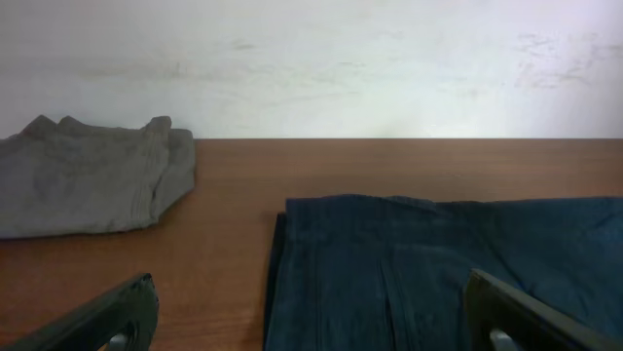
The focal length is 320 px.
Depth-wise, along the approach, the navy cloth located at [375, 256] lies in front of the fingers by 20.5 cm.
The z-distance from the camera to the grey cloth located at [93, 179] is 41.4 cm.
Compared with the fingertips, the grey cloth located at [93, 179] sits off to the side by 28.9 cm left.
The off-center distance of the navy cloth located at [375, 256] from the gripper centerline is 7.0 cm right.
